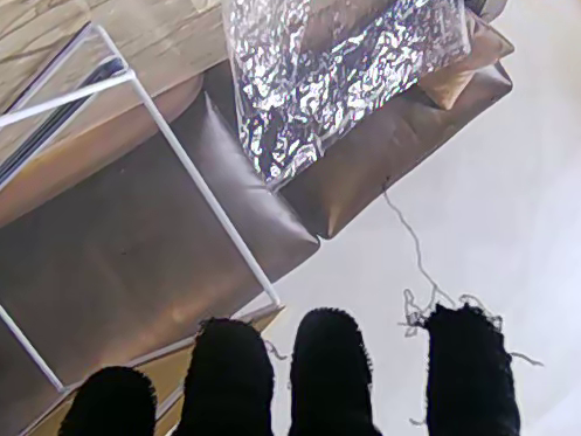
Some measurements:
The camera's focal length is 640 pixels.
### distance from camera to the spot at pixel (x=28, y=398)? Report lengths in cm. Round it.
The depth is 52 centimeters.

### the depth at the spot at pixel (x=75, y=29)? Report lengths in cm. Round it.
33 centimeters, roughly.

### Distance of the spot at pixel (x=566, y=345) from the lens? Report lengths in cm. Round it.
It's roughly 80 centimeters from the lens.

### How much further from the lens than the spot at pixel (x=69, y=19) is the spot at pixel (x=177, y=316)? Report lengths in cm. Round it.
That's about 28 centimeters.

